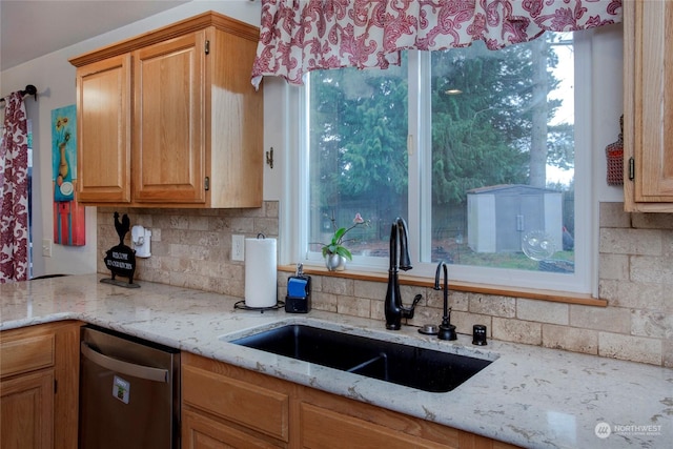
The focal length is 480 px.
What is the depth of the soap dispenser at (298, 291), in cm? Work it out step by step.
Edges: (299, 263), (298, 313)
Physical span: about 20.6 cm
Apparent span = sqrt((299 - 298)^2 + (313 - 263)^2) = 50 px
Depth = focal length * physical span / apparent span = 480 * 20.6 / 50 = 197.8 cm
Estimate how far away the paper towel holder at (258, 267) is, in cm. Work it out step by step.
Edges: (261, 233), (253, 310)
Physical span: about 33.1 cm
Apparent span = sqrt((261 - 253)^2 + (310 - 233)^2) = 77 px
Depth = focal length * physical span / apparent span = 480 * 33.1 / 77 = 206.3 cm
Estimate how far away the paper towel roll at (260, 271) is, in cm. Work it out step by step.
Edges: (260, 235), (260, 308)
Physical span: about 30.7 cm
Apparent span = 308 - 235 = 73 px
Depth = focal length * physical span / apparent span = 480 * 30.7 / 73 = 201.9 cm
